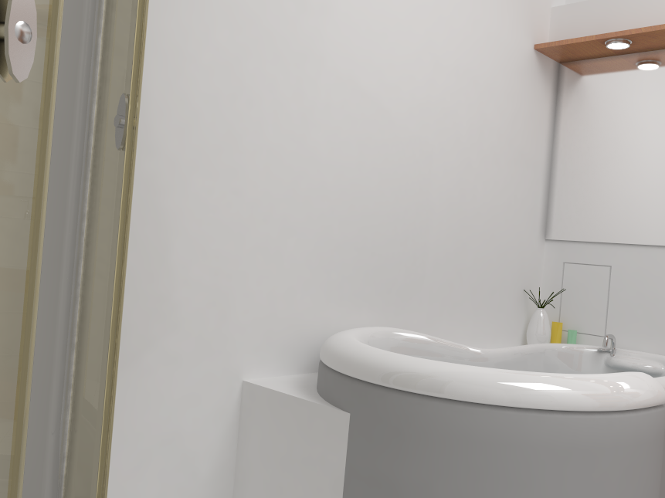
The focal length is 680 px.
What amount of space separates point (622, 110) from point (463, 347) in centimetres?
147

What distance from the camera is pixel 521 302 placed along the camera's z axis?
10.7 ft

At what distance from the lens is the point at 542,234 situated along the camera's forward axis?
337 cm

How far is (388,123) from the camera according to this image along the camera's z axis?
2.50m

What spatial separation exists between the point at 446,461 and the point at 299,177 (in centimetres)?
102

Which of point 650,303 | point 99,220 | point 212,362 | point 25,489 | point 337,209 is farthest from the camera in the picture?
point 650,303

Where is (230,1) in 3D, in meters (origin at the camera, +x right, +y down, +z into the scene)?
(-0.29, -0.71, 1.98)

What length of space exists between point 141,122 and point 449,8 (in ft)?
4.83

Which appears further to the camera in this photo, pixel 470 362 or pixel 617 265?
pixel 617 265

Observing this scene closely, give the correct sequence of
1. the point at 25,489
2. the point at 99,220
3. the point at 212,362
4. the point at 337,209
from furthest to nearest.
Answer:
1. the point at 337,209
2. the point at 212,362
3. the point at 25,489
4. the point at 99,220

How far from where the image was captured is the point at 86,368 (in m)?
1.39

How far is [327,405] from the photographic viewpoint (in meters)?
1.84

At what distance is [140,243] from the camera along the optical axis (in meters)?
1.82

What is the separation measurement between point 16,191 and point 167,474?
52.3 inches

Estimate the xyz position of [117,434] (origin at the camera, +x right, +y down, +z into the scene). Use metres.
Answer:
(-0.56, 0.48, 1.81)

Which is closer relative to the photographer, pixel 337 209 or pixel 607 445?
pixel 607 445

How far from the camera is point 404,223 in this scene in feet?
8.51

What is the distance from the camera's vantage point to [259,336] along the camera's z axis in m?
2.13

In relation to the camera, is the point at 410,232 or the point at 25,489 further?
the point at 410,232

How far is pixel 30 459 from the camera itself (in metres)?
1.52

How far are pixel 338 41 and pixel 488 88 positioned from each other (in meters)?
0.93

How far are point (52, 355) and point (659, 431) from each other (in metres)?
1.50

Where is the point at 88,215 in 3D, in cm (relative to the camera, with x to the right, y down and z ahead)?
(-51, -7, 144)
